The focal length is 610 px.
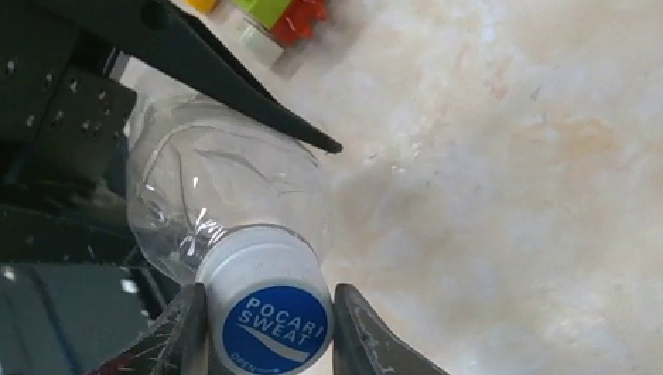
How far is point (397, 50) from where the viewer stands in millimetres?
299

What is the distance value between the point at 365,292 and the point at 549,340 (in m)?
0.08

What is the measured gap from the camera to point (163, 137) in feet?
0.59

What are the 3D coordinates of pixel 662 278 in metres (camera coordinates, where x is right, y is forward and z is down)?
(0.119, 0.226, 0.033)

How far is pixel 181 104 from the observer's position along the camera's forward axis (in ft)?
0.62

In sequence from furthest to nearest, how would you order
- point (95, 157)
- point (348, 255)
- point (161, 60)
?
point (348, 255)
point (95, 157)
point (161, 60)

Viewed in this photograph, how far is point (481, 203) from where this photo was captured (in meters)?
0.26

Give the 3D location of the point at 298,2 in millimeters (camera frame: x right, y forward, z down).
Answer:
(-16, 302, -90)

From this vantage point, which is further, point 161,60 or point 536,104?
point 536,104

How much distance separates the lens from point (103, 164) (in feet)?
0.71

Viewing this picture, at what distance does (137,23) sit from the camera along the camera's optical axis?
163 mm

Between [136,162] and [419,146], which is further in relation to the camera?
[419,146]

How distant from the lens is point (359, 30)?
0.31m

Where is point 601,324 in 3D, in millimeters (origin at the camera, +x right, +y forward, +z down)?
(100, 231, 51)

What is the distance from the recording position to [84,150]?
8.06 inches

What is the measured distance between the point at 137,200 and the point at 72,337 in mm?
210

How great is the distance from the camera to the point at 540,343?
0.24m

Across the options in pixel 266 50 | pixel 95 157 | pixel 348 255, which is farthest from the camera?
pixel 266 50

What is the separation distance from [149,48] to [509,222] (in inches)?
6.30

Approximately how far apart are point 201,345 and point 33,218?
71 millimetres

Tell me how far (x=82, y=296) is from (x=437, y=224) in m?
0.21

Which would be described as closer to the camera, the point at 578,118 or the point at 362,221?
the point at 578,118

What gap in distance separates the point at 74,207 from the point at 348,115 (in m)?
0.15
